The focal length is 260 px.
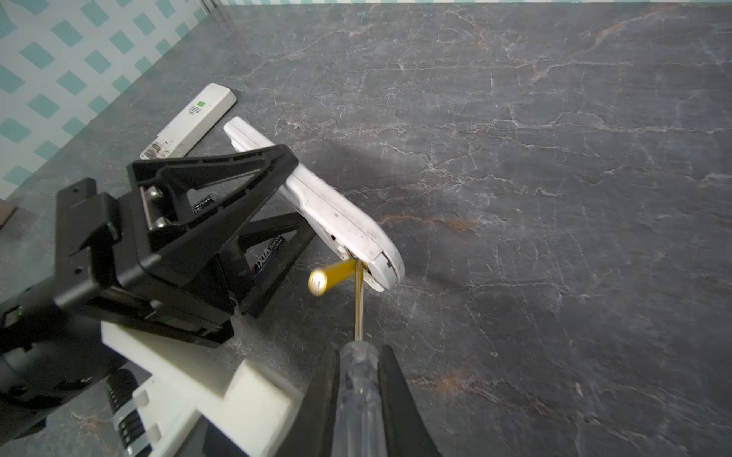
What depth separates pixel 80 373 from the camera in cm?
12.2

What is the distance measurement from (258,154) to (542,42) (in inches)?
11.64

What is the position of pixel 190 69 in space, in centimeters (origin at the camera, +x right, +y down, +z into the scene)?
(-29.9, -24.6, 45.3)

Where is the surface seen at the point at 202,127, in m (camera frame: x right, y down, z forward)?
(-0.205, -0.111, 0.334)

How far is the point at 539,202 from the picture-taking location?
0.610ft

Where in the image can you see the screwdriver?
(359, 309)

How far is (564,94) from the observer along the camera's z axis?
222 mm

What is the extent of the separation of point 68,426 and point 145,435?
0.183 metres

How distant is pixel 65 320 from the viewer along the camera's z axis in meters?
0.112

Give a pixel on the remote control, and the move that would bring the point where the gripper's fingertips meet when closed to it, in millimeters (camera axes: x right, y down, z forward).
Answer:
(344, 222), offset (-7, -49, 36)

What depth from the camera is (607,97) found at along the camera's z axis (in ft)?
0.688

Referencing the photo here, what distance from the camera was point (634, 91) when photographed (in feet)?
0.677

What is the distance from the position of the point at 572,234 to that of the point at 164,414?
243 mm

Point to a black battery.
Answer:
[268,253]

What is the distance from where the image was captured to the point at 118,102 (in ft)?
1.544

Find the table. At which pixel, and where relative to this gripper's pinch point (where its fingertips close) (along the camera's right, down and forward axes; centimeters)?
(555, 198), offset (14.2, -6.4, 9.0)

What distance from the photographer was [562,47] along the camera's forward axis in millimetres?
247

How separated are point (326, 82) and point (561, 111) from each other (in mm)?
249

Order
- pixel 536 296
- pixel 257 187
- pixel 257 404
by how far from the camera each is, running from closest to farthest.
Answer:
pixel 257 404 < pixel 257 187 < pixel 536 296

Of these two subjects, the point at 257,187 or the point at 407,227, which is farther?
the point at 407,227

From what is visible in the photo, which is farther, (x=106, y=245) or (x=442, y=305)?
(x=442, y=305)
